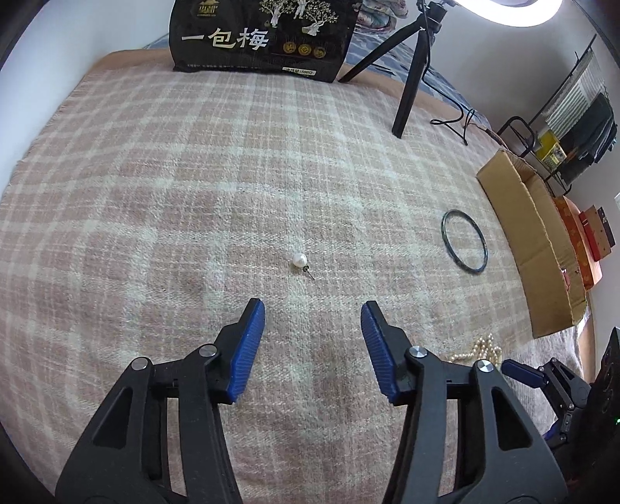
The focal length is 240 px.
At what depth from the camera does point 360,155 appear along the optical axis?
213 mm

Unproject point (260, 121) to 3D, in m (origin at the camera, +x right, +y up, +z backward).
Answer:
(-0.047, 0.115, -0.199)

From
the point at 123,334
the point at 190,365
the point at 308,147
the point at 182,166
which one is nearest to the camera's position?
the point at 190,365

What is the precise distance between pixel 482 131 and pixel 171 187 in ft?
2.052

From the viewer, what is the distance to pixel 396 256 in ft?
0.559

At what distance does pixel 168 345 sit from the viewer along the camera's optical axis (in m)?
0.102

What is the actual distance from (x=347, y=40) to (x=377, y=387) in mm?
372

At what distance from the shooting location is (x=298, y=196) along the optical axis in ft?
0.555

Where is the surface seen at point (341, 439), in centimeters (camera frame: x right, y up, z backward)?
(1.7, -11.1, -10.3)

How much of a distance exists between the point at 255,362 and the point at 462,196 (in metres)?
0.271

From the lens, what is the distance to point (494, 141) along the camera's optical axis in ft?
1.398

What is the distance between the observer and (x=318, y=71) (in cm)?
26.2

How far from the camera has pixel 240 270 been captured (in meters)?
0.134

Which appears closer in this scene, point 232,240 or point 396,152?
point 232,240

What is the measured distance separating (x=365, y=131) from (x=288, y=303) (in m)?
0.205

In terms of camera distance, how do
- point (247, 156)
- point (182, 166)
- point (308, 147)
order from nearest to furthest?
point (182, 166) < point (247, 156) < point (308, 147)

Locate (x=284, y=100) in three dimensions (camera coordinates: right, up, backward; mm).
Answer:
(-29, 158, -227)

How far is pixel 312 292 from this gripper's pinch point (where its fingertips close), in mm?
12

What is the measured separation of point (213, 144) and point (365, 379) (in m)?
0.201

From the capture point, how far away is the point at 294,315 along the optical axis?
5.15 inches

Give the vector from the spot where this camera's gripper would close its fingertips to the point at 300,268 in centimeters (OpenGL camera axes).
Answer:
(-0.6, 2.1, -1.5)

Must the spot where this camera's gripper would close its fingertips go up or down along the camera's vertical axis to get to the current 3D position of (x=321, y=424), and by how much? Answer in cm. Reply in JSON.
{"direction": "down", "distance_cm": 6.4}

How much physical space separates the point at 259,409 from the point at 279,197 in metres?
0.135

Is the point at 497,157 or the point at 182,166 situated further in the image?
the point at 497,157

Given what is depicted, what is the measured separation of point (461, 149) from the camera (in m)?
0.309

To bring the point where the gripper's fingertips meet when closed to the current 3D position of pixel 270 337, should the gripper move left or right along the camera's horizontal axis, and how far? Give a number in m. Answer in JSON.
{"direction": "left", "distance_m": 0.021}

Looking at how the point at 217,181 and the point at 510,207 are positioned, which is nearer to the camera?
the point at 217,181
